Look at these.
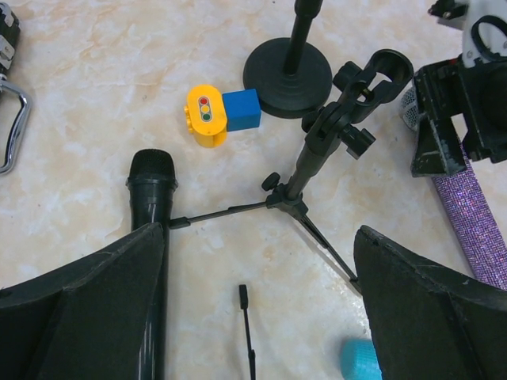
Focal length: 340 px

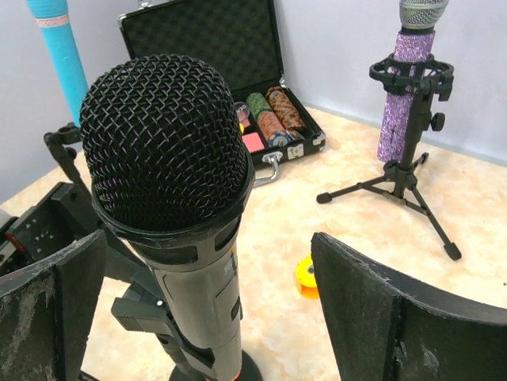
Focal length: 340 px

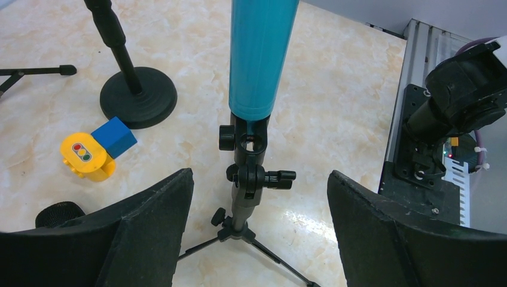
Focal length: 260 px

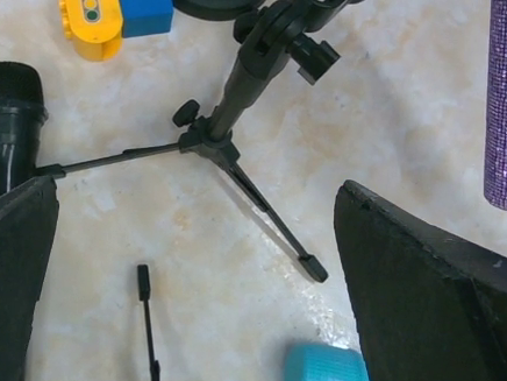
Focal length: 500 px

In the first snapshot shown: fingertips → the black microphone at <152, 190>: 201 mm.
